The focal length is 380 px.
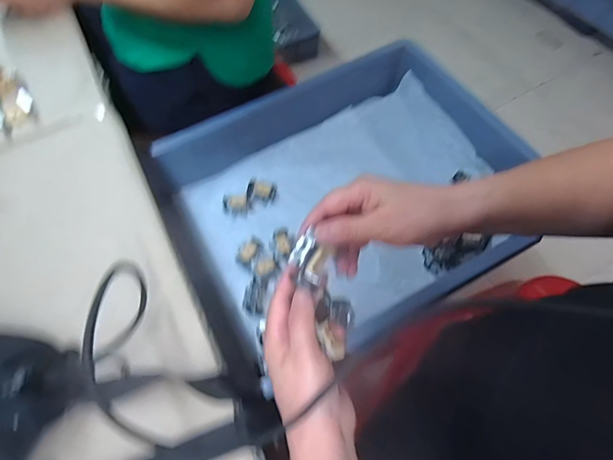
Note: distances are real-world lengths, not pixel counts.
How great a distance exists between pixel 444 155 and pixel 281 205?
0.311 meters

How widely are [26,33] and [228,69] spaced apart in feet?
0.986

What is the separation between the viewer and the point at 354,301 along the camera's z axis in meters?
0.594

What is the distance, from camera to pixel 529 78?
1573mm

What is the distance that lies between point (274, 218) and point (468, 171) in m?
0.348

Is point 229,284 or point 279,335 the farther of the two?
point 229,284

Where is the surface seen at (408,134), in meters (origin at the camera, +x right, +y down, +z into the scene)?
(0.192, -0.183, 0.742)

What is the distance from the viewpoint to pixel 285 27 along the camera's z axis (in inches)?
63.12

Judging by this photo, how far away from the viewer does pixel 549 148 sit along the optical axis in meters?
1.586

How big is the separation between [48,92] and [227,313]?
420 millimetres

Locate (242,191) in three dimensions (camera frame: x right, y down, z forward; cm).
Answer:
(-11.6, -7.0, 68.4)

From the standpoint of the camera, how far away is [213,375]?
0.313m

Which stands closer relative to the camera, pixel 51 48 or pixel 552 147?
pixel 51 48

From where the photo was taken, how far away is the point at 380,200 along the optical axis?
1.013ft

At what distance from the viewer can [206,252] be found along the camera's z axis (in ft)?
2.109

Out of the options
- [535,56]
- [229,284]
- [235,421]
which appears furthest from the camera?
[535,56]

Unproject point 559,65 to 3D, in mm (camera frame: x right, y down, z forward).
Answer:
(1000, -651, 1567)

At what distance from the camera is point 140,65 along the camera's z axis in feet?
1.944

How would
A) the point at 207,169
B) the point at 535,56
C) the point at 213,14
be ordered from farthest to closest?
the point at 535,56 > the point at 207,169 > the point at 213,14

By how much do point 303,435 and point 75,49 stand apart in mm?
623

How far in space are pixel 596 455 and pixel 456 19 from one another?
73.45 inches

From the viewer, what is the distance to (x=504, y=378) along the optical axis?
0.457 metres

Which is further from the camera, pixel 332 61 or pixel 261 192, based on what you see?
pixel 332 61
